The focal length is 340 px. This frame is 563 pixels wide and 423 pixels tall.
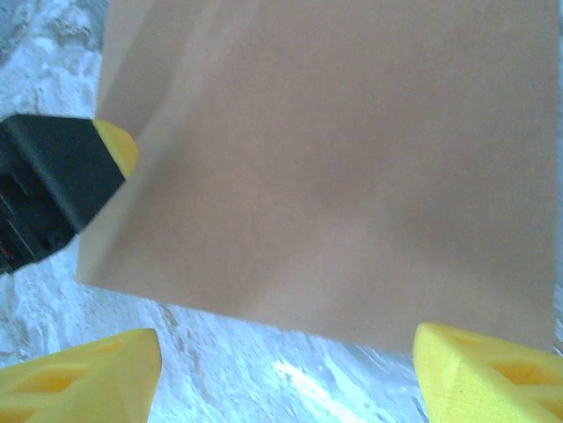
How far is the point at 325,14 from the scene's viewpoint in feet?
0.633

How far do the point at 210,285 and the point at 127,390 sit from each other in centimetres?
13.5

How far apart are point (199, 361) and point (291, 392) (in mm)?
64

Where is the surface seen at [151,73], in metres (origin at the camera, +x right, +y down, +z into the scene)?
(-0.099, -0.104, 0.258)

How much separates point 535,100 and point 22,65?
0.445 meters

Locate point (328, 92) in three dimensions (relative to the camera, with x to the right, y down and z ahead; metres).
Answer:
(0.025, -0.065, 0.187)

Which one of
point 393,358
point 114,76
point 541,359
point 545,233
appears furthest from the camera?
point 114,76

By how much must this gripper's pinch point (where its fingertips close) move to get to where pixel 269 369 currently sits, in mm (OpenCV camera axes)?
(-8, 51, 94)

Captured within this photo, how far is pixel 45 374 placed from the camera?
2.77 inches

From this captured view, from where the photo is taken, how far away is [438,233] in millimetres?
154

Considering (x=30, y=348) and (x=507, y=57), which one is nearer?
(x=507, y=57)

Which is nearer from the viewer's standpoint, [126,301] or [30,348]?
[126,301]

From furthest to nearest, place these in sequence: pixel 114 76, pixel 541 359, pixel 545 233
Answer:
pixel 114 76 → pixel 545 233 → pixel 541 359

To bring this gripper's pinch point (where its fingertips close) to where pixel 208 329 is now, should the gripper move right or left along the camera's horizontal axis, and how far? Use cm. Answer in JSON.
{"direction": "left", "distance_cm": 4.7}

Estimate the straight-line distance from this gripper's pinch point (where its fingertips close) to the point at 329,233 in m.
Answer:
0.092

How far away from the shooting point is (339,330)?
171 millimetres

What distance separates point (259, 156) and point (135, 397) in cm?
14.7

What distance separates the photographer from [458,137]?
0.154 metres

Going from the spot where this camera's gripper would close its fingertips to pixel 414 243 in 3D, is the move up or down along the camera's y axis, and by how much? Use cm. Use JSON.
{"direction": "up", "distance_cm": 2.1}

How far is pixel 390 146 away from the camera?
168 mm

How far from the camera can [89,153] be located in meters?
0.172

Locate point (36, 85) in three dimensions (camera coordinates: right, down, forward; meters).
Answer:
(-0.245, -0.126, 0.338)

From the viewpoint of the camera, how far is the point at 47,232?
0.530 feet

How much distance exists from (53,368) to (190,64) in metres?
0.216

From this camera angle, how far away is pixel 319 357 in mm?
175

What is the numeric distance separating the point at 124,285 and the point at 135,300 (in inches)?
0.67
